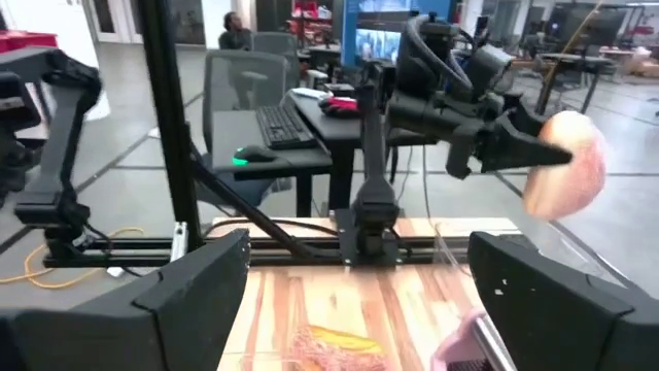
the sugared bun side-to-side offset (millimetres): right 230
